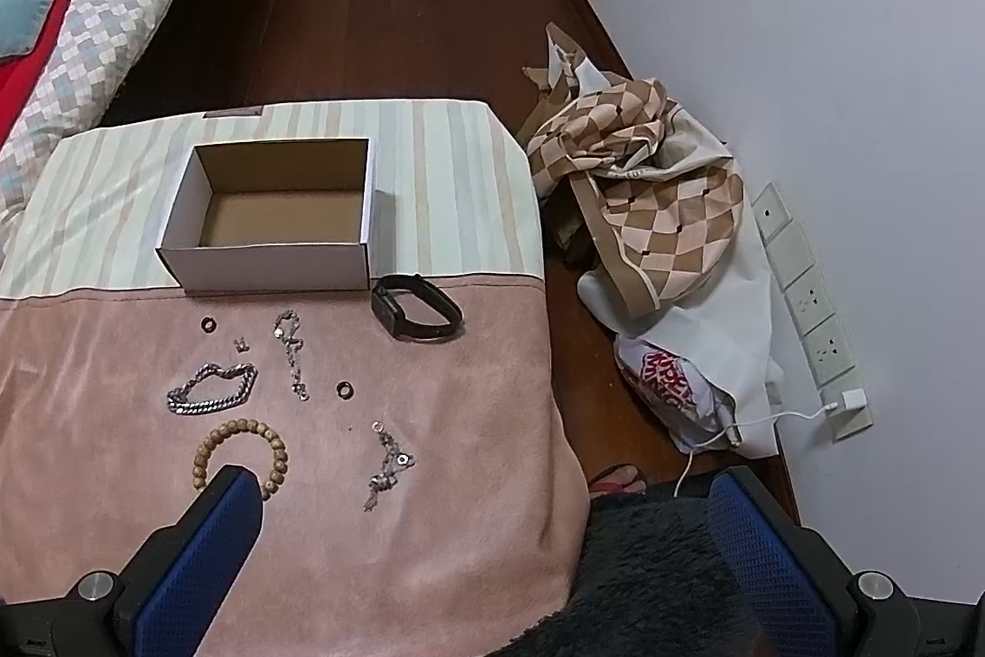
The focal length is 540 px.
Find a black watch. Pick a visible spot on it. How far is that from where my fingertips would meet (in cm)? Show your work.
Where the fingertips would meet: pixel (489, 465), depth ≈ 12.9 cm
Black watch: pixel (390, 313), depth ≈ 41.6 cm
Ahead = object depth - fingertip depth = 41.6 - 12.9 = 28.7 cm
Right of the fingertips ≈ -7.5 cm
Down from the fingertips ≈ -4.0 cm
Total distance = √(ahead² + right² + down²) = √(28.7² + (-7.5)² + (-4.0)²) = 29.9 cm
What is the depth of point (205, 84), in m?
1.159
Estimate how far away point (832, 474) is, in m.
0.690
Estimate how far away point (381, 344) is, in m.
0.432
